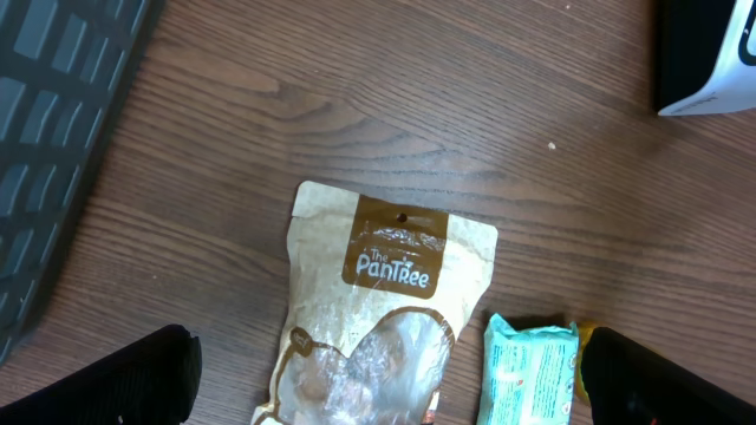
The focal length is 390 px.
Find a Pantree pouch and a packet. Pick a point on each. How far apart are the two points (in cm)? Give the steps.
Pantree pouch: at (392, 261), depth ~ 27.0 cm
Packet: at (532, 355), depth ~ 28.9 cm
Offset in the image plane ~ 13.0 cm
Depth offset = 28.9 - 27.0 = 1.9 cm
Distance = sqrt(offset in the image plane**2 + depth offset**2) = sqrt(13.0**2 + 1.9**2) = 13.1 cm
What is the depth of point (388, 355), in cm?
27.4
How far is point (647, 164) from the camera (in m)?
0.323
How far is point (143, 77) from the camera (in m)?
0.269
